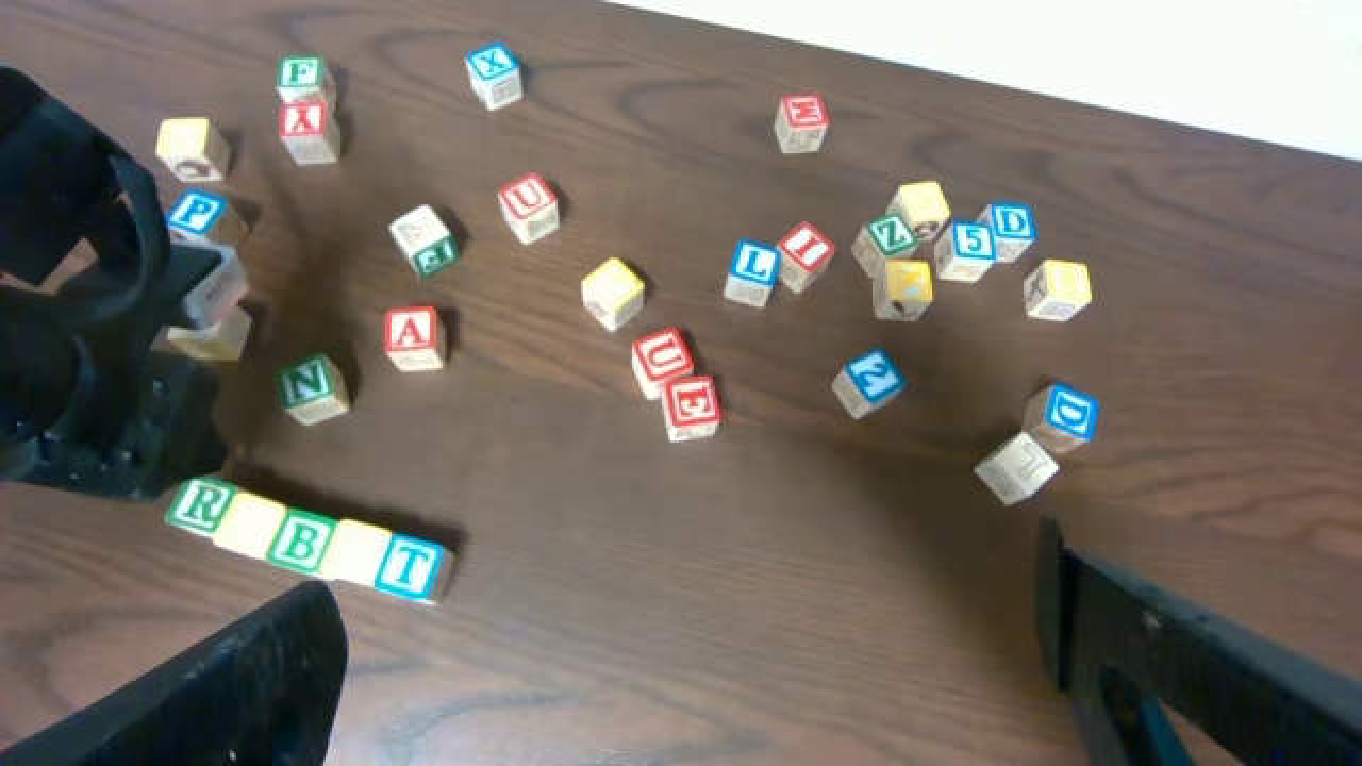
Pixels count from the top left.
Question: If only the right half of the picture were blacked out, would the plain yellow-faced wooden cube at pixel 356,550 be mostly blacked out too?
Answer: no

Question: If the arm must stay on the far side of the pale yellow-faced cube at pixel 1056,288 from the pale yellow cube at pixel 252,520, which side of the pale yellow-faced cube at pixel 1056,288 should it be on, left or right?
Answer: right

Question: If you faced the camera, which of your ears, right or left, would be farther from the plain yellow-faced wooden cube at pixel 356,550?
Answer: left

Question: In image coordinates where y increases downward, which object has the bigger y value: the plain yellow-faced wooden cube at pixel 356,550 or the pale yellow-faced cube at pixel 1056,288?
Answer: the plain yellow-faced wooden cube

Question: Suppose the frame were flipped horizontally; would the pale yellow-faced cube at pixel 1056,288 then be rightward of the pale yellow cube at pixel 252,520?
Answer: no

